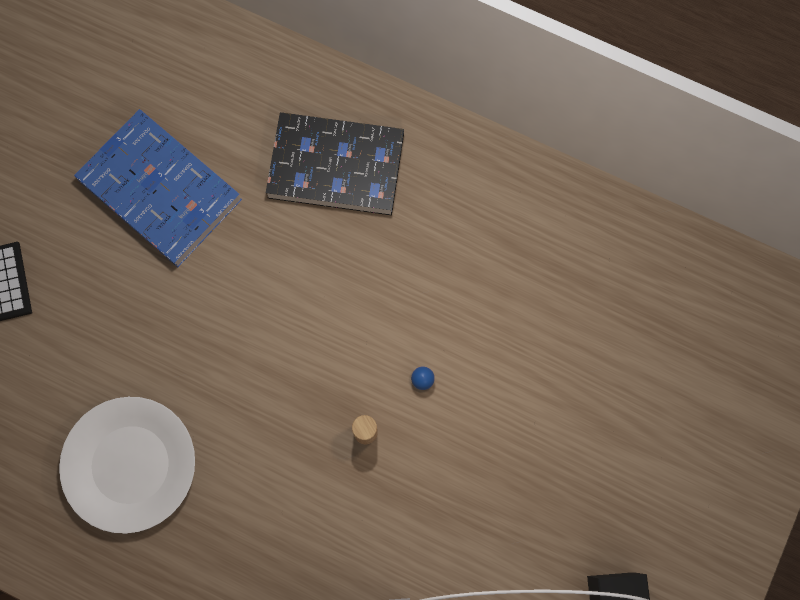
Query: So how far is the book near x=158, y=187 from the plate near x=127, y=465? Give it in centimetres. Round it.
Result: 48
Query: Estimate the true distance between the ball near x=422, y=378 and the spot at pixel x=293, y=165. Give it in centimetres. Round it.
Result: 44
Query: Let me know the depth of the ball near x=422, y=378. Give it in centimetres. Round it.
Result: 175
Query: Give me the range from the camera to the cylinder near x=364, y=429. Give it in centimetres. Round it.
Result: 169
Query: how far away is the plate near x=127, y=465 from the camera in this shot
Give it in centimetres. Round it.
Result: 175
